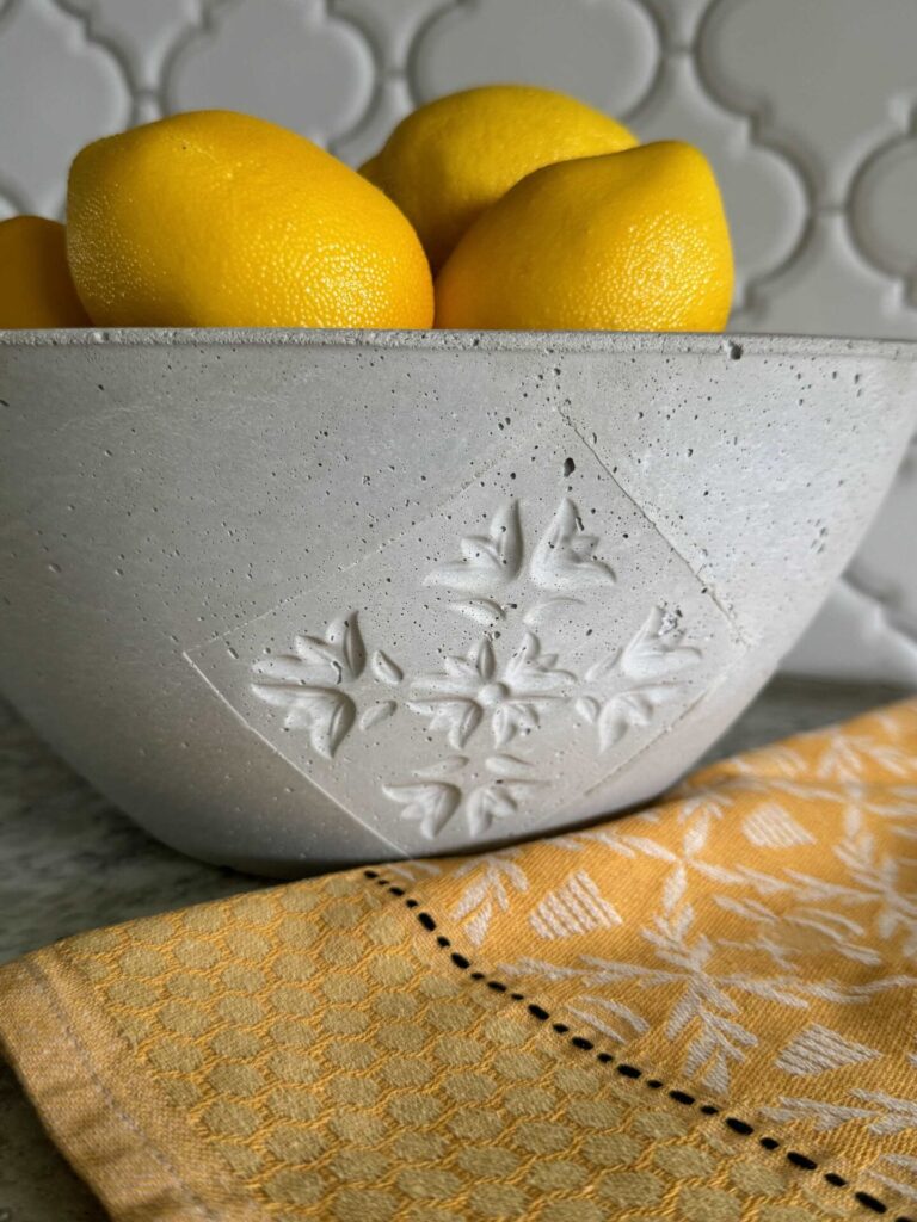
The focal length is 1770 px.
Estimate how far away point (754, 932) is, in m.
0.44
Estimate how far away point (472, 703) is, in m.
0.42
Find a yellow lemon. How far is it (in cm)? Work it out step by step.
Position in the image: (237, 233)
Endpoints: (67, 203), (426, 264)
Size in the image = sqrt((426 - 67)^2 + (264 - 203)^2) = 364 px
Actual size ≈ 8.3 cm
Depth = focal length * actual size / size in the image = 1770 * 8.3 / 364 = 40.4 cm
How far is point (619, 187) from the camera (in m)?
0.42
